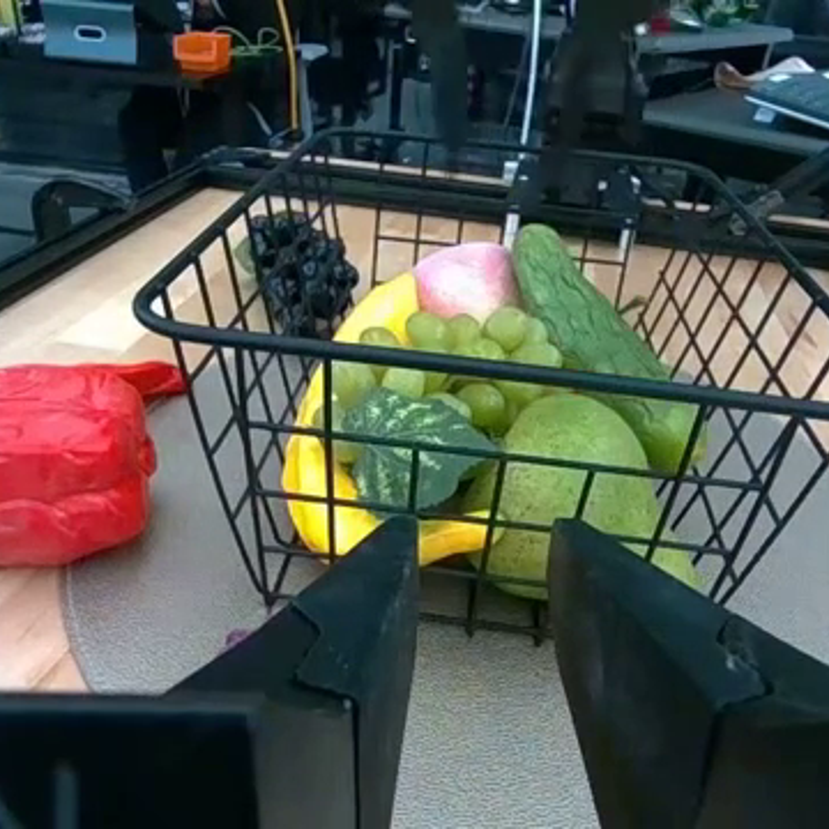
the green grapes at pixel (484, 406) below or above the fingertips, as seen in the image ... above
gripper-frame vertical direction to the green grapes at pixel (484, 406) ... down
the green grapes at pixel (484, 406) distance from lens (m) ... 0.298
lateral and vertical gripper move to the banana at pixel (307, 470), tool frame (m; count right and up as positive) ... -0.054, -0.062
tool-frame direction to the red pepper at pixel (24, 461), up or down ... down
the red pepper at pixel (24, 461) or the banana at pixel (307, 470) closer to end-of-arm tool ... banana
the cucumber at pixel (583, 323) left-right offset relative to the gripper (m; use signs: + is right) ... 0.064
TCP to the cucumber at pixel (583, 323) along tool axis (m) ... 0.240
